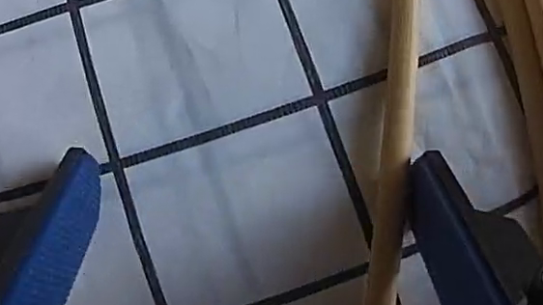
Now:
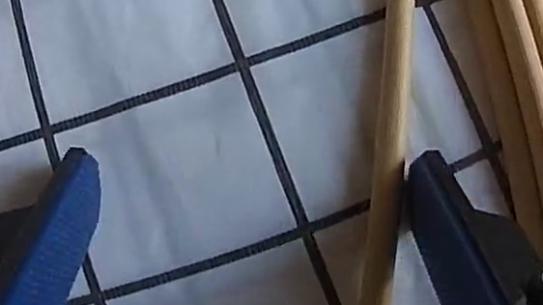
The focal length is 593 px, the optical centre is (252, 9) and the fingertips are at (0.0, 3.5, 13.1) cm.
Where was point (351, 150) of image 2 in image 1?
[366, 26]
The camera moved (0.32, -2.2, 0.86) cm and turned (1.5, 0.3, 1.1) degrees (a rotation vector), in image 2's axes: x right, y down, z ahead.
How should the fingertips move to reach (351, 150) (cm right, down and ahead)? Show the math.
Match in image 1: (366, 26)
Lens distortion: small
Without the rotation = (366, 26) rotated by (-1.5, -0.3, -1.1) degrees = (363, 39)
Shift in y = 39 - 150 = -111 px
Pixels from centre = 39 - 9 = 30 px
Depth = (focal length * move down - pixels from centre * move ahead) / shift = (593 * (-2.2) - 30 * 0.86) / (-111) = (-1304.6 - 25.8) / (-111) = -1330.4 / (-111) = 12.0 cm
Right of the camera ≈ 2.1 cm
Down from the camera ≈ 3.0 cm
Offset = (right, down, depth) - fingertips = (2.1, 3.0, 12.0) - (0.0, 3.5, 13.1) = (2.1, -0.5, -1.1) cm
Would closing now pinch that exact spot? maybe
